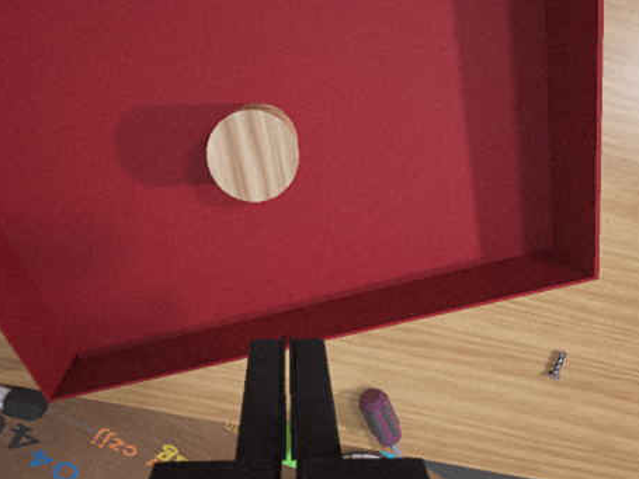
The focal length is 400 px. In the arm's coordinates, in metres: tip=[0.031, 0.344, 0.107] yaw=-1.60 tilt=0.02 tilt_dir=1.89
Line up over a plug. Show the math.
Plug: at (16, 402)
Going straight down, the gripper lands at: (290, 195)
Offset right in the picture ≈ -0.186 m
Offset up in the picture ≈ -0.141 m
Picture right, in the arm's axes = (cos(yaw), sin(yaw)) = (cos(-1.60), sin(-1.60)) = (-0.029, -1.000)
Picture up, in the arm's axes = (-sin(yaw), cos(yaw)) = (1.000, -0.029)
Move = offset right × picture right + offset up × picture up = -0.186 × (-0.029, -1.000) + (-0.141) × (1.000, -0.029) = (-0.136, 0.190) m
New position = tip + move = (0.031, 0.344) + (-0.136, 0.190) = (-0.105, 0.534) m
Distance to move = √((-0.136)² + 0.190²) = 0.234 m
Lined up before moving (within 0.02 m)? 0.234 ≥ 0.02, so no
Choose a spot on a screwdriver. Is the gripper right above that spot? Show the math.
Screwdriver: at (381, 419)
Going straight down, the gripper lands at: (290, 195)
Offset right in the picture ≈ 0.059 m
Offset up in the picture ≈ -0.149 m
Picture right, in the arm's axes = (cos(yaw), sin(yaw)) = (cos(-1.60), sin(-1.60)) = (-0.029, -1.000)
Picture up, in the arm's axes = (-sin(yaw), cos(yaw)) = (1.000, -0.029)
Move = offset right × picture right + offset up × picture up = 0.059 × (-0.029, -1.000) + (-0.149) × (1.000, -0.029) = (-0.151, -0.055) m
New position = tip + move = (0.031, 0.344) + (-0.151, -0.055) = (-0.120, 0.289) m
Distance to move = √((-0.151)² + (-0.055)²) = 0.161 m
Lined up (within 0.02 m)? 0.161 ≥ 0.02, so no
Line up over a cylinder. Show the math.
Cylinder: at (253, 152)
Going straight down, the gripper lands at: (290, 195)
Offset right in the picture ≈ -0.016 m
Offset up in the picture ≈ 0.032 m
Picture right, in the arm's axes = (cos(yaw), sin(yaw)) = (cos(-1.60), sin(-1.60)) = (-0.029, -1.000)
Picture up, in the arm's axes = (-sin(yaw), cos(yaw)) = (1.000, -0.029)
Move = offset right × picture right + offset up × picture up = -0.016 × (-0.029, -1.000) + 0.032 × (1.000, -0.029) = (0.032, 0.015) m
New position = tip + move = (0.031, 0.344) + (0.032, 0.015) = (0.063, 0.359) m
Distance to move = √(0.032² + 0.015²) = 0.035 m
Lined up before moving (within 0.02 m)? 0.035 ≥ 0.02, so no
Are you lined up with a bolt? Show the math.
Bolt: at (558, 365)
Going straight down, the gripper lands at: (290, 195)
Offset right in the picture ≈ 0.178 m
Offset up in the picture ≈ -0.118 m
Picture right, in the arm's axes = (cos(yaw), sin(yaw)) = (cos(-1.60), sin(-1.60)) = (-0.029, -1.000)
Picture up, in the arm's axes = (-sin(yaw), cos(yaw)) = (1.000, -0.029)
Move = offset right × picture right + offset up × picture up = 0.178 × (-0.029, -1.000) + (-0.118) × (1.000, -0.029) = (-0.123, -0.175) m
New position = tip + move = (0.031, 0.344) + (-0.123, -0.175) = (-0.092, 0.169) m
Distance to move = √((-0.123)² + (-0.175)²) = 0.214 m
Lined up (within 0.02 m)? 0.214 ≥ 0.02, so no
